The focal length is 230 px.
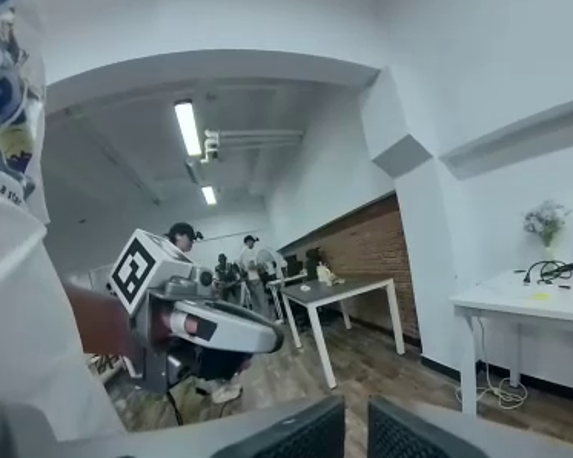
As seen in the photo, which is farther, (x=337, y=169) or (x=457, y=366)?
(x=337, y=169)

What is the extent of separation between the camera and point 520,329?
78.3cm

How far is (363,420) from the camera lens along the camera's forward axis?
1.07 m

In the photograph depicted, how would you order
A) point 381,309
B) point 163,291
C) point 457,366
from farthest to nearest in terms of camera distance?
1. point 381,309
2. point 457,366
3. point 163,291

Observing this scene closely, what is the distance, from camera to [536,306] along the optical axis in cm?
40.2

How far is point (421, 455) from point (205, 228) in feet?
20.87

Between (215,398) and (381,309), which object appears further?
(381,309)

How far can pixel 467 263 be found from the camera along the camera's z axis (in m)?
1.12

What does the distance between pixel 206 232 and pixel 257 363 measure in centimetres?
412.9

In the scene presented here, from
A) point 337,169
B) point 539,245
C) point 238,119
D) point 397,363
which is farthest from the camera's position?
point 238,119

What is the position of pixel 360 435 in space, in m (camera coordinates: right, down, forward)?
(0.342, 1.167, 0.948)

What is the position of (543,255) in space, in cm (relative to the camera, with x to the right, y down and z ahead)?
(125.9, 6.4, 70.5)

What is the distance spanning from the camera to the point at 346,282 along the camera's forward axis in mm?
2066

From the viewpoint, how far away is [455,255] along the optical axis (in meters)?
1.12

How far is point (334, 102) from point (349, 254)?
6.091ft

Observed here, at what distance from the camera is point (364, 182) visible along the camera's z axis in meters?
2.19

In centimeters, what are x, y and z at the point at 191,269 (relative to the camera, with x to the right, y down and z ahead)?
(-11.6, 4.5, 28.6)

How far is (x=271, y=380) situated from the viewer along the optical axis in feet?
6.59

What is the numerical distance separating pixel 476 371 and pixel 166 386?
5.962 feet

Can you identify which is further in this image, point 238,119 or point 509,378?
point 238,119

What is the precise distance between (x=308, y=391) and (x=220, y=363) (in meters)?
1.82

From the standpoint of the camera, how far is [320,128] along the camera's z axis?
9.987 ft

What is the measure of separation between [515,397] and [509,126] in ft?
5.03
